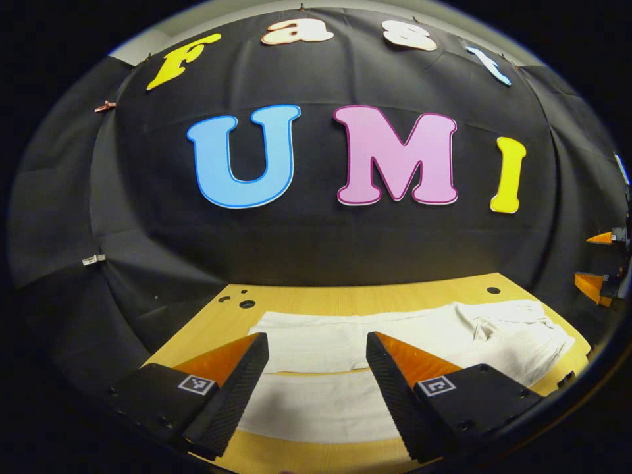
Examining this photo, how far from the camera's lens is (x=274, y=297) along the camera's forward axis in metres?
0.63

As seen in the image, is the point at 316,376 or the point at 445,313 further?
the point at 445,313

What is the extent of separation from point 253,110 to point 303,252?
0.47 meters

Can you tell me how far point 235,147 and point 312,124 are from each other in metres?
0.21

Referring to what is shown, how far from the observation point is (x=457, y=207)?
0.49m

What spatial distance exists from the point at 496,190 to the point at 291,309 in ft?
2.43

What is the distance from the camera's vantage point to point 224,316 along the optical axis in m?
0.52

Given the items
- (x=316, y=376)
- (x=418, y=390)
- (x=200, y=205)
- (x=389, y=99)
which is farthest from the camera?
(x=200, y=205)

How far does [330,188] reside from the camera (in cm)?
50.5

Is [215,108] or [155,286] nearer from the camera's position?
[215,108]

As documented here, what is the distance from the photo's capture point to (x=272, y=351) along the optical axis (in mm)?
383

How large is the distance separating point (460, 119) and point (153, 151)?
93.1 centimetres

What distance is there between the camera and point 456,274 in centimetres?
59.0

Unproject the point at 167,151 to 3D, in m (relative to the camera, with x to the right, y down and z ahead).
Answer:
(-0.454, -0.299, 0.477)

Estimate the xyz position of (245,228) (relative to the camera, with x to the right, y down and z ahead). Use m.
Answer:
(-0.198, -0.027, 0.572)

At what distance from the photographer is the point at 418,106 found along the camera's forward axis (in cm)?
40.7

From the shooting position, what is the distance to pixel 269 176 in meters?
0.50

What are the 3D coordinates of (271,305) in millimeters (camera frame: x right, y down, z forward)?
(-132, 228, 583)

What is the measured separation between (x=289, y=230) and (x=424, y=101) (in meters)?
0.56

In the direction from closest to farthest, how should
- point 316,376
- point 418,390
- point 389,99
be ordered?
point 418,390 < point 316,376 < point 389,99

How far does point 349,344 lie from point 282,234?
14.26 inches

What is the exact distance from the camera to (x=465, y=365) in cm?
25.8

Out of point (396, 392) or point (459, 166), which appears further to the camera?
point (459, 166)
